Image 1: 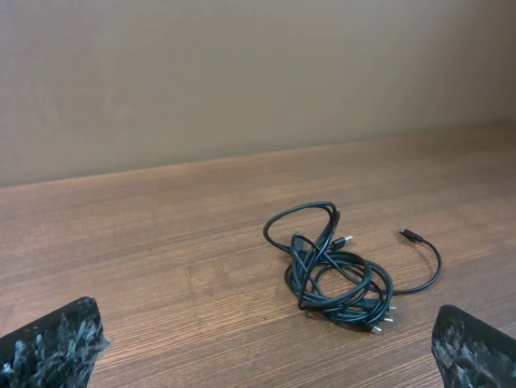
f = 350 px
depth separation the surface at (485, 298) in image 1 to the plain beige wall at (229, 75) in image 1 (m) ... 0.265
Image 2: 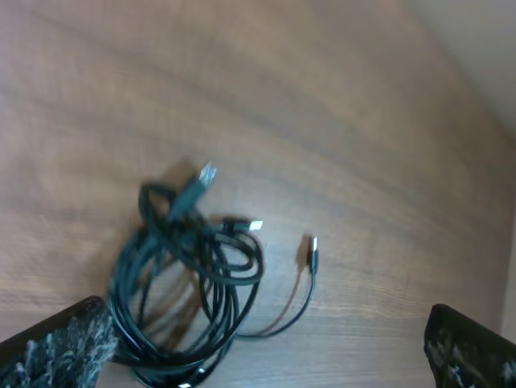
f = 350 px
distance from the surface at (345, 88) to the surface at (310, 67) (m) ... 0.056
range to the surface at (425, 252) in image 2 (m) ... 0.491
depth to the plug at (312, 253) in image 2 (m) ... 0.331
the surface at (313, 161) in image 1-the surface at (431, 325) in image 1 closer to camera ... surface at (431, 325) in image 1
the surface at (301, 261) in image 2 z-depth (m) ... 0.327
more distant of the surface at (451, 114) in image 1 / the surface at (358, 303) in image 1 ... surface at (451, 114) in image 1
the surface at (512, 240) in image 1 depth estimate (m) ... 0.424
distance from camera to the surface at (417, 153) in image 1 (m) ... 0.678
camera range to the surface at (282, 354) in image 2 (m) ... 0.317
